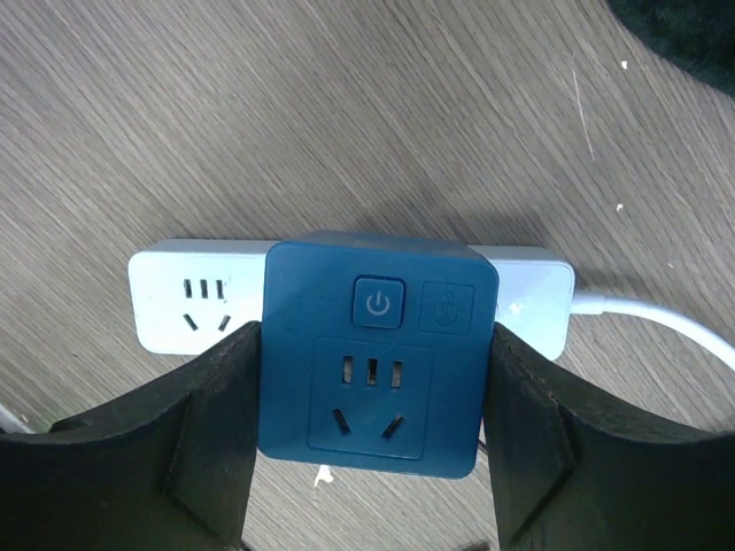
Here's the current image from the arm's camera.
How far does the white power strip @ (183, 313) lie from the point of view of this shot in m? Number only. 0.198
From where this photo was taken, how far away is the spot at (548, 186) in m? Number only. 0.205
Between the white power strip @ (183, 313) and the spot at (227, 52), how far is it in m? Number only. 0.104
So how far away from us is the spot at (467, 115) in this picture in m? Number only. 0.197
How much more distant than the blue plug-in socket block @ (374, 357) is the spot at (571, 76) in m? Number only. 0.067
